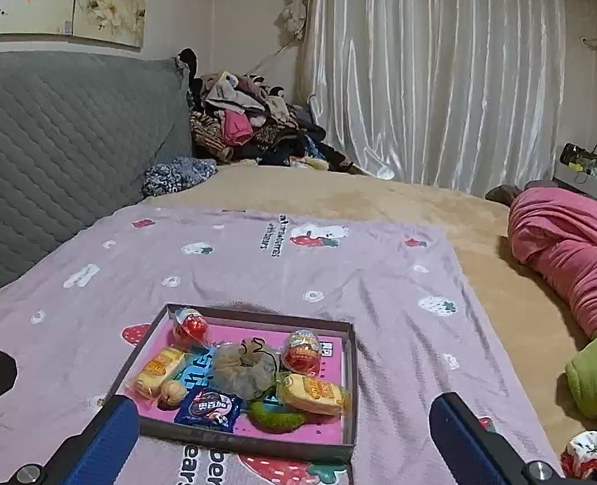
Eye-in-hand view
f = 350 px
Question: Let me know the depth of point column 455, row 374. Answer in a sentence.
Answer: I'd say 1.5 ft.

Question: Need depth of point column 268, row 82 from the camera. Answer in a sentence.
Answer: That's 8.4 ft.

Question: Of point column 326, row 350 and point column 264, row 72, which has the smaller depth? Tell me briefly.
Answer: Point column 326, row 350, by the look of it.

Question: Which one is less deep in the scene, point column 229, row 164 or point column 349, row 234? Answer in a sentence.
Answer: The nearer one is point column 349, row 234.

Question: If I'm looking through this camera, how far away is point column 210, row 16? Tell me briefly.
Answer: Maybe 7.9 ft.

Question: distance point column 264, row 72 and point column 210, row 16
Tell me briefly.
Answer: Approximately 2.3 ft.

